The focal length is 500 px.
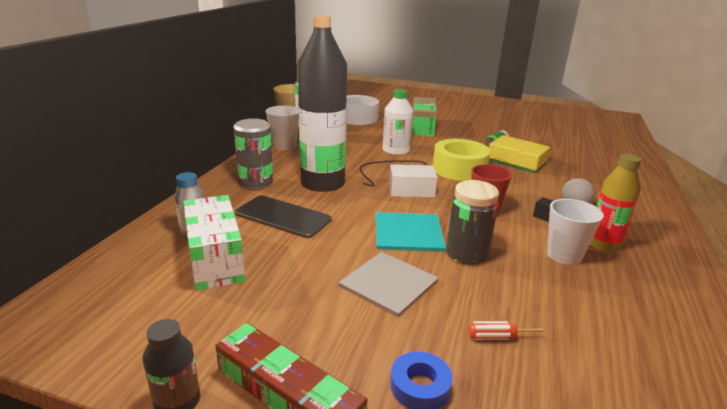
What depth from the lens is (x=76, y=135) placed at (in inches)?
37.08

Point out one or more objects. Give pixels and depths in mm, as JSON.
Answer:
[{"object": "jar", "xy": [472, 221], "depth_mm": 713}, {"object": "bottle", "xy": [617, 204], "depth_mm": 761}, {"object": "can", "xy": [253, 153], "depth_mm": 910}, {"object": "box", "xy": [423, 116], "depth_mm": 1226}]

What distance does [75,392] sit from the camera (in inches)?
20.46

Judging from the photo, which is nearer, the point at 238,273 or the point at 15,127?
the point at 238,273

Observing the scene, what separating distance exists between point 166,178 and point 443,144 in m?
0.67

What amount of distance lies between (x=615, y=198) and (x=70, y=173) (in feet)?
3.15

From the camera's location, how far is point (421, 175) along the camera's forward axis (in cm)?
92.8

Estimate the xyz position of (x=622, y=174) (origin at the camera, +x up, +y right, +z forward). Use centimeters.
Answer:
(4.6, 39.1, 75.1)

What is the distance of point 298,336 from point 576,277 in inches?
16.39

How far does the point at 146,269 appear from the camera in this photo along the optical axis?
71.4 centimetres

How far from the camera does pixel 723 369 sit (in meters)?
0.58

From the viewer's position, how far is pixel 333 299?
66.8 cm

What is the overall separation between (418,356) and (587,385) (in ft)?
0.62

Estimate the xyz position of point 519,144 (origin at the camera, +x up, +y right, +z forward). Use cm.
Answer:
(13.2, 34.5, 110.0)

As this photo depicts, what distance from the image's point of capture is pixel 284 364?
0.51 meters

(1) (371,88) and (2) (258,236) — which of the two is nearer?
(2) (258,236)

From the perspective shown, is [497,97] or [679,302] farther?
[497,97]

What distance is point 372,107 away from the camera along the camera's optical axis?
129.7 cm
